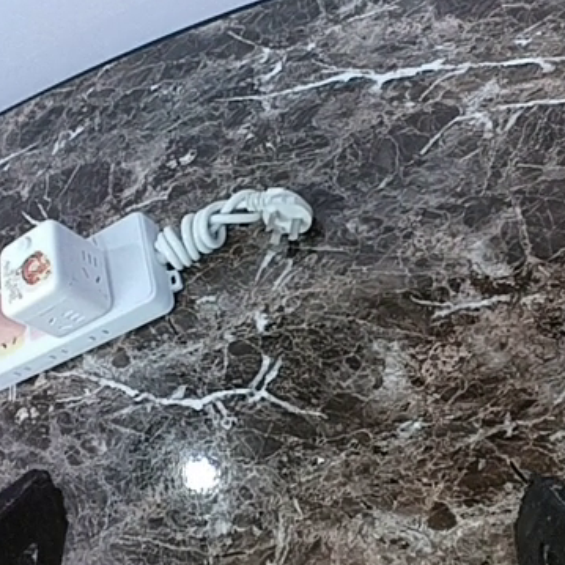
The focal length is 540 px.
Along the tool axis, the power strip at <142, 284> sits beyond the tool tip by 25.3 cm.
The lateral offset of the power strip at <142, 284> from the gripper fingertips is 10.4 cm to the left.
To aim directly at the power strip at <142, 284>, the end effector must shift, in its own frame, down.
